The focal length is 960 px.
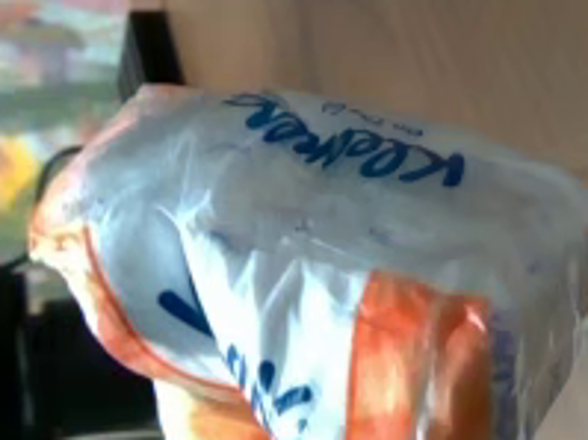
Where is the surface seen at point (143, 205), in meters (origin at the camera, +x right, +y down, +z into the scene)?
(-0.013, -0.001, 0.089)

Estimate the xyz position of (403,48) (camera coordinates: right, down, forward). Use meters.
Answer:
(0.033, -0.051, 0.283)

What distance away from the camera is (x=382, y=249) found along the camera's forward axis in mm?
72

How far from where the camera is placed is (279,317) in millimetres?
74

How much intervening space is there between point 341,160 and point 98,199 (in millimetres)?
25

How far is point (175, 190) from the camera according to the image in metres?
0.087

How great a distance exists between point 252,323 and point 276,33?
1.048ft

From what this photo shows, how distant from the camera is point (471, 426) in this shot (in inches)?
2.56

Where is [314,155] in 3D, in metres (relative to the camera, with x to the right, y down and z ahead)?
(0.002, -0.006, 0.085)

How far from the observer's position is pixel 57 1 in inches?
42.84

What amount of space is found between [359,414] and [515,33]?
175 millimetres

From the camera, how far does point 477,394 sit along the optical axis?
65 millimetres

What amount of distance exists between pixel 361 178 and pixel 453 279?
0.051ft

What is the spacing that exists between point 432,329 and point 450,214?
13mm

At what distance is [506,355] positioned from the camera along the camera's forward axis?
0.065 meters

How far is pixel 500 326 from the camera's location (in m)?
0.066

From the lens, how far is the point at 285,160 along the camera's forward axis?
0.085 meters
